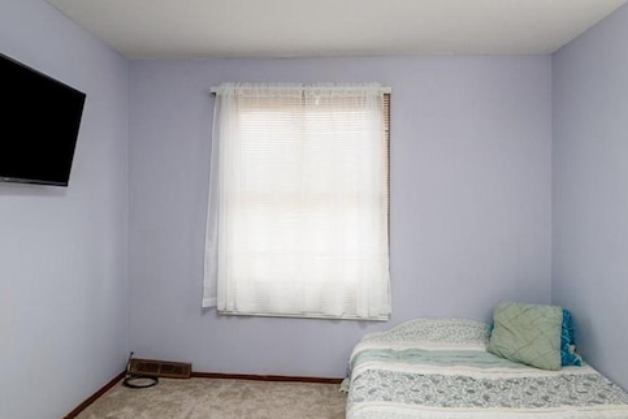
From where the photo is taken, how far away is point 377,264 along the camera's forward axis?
10.7 ft

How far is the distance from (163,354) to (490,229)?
2.72 metres

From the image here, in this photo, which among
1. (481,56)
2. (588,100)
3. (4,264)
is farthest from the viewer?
(481,56)

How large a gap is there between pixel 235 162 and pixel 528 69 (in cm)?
228

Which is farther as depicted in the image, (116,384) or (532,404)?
(116,384)

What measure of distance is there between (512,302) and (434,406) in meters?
1.36

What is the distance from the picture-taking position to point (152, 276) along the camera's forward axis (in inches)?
137

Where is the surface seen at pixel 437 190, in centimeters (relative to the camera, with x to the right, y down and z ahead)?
(92, -14, 332)

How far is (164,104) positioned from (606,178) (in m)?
3.08

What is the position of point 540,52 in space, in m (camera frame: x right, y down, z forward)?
(1.64, -1.14, 3.24)

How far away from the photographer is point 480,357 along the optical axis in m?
2.89

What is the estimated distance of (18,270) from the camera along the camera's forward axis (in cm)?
225

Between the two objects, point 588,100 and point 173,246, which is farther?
point 173,246

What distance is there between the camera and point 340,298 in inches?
129

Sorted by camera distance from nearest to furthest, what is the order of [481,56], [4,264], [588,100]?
[4,264], [588,100], [481,56]

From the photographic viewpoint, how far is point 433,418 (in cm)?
209

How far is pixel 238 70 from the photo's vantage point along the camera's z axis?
3404 mm

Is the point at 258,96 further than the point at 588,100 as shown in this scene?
Yes

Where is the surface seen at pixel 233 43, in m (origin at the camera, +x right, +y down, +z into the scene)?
(-0.57, -1.16, 3.07)

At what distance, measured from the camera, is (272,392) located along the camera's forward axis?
318 centimetres

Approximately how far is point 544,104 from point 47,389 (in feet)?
12.5

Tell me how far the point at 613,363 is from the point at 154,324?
311 cm

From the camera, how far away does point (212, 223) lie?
336cm
